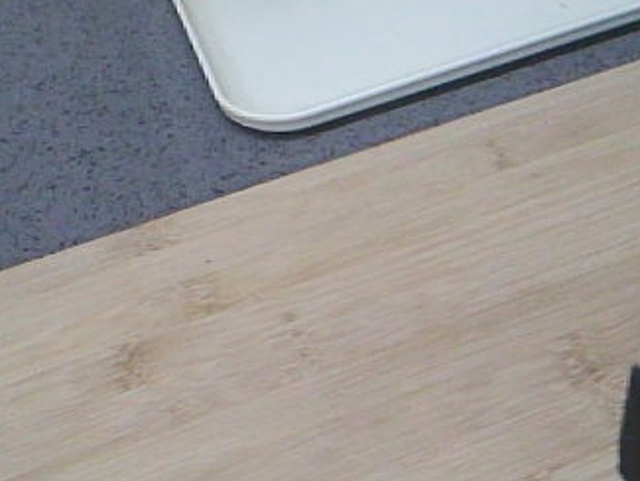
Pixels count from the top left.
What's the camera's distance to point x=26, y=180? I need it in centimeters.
Depth: 40.7 cm.
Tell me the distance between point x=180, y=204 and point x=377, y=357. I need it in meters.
Somewhere around 0.119 m.
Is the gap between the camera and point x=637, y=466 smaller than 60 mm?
No.
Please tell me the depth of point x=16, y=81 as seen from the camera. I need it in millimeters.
Looks like 457 mm.
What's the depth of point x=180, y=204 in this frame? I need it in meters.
About 0.386 m.
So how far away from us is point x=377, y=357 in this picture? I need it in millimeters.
I'd estimate 309 mm.
